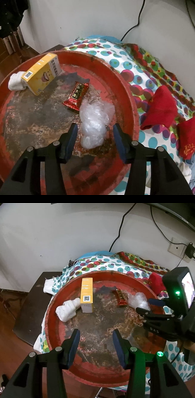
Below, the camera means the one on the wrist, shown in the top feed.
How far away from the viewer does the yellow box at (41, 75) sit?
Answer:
About 15.5 centimetres from the camera.
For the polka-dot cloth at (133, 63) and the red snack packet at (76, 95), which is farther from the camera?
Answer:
the polka-dot cloth
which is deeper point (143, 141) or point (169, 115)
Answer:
point (143, 141)
